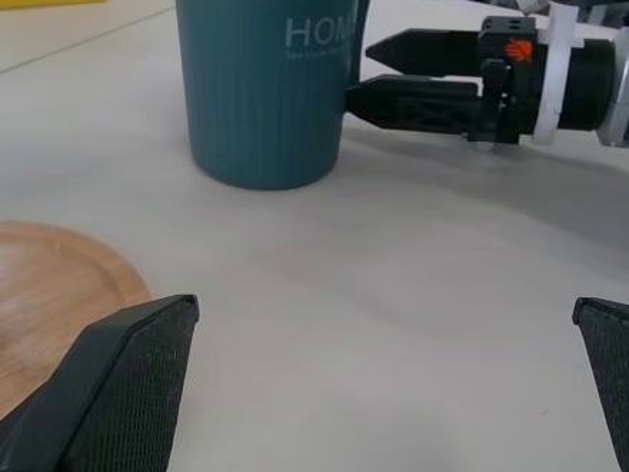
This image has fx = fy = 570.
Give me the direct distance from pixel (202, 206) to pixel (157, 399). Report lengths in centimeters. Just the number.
17.8

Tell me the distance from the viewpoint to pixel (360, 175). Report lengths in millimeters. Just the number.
292

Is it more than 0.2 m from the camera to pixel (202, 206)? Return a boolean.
true

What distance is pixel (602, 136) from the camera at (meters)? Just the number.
0.284

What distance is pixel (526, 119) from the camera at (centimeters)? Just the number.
27.8

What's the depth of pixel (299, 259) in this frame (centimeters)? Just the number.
23.0

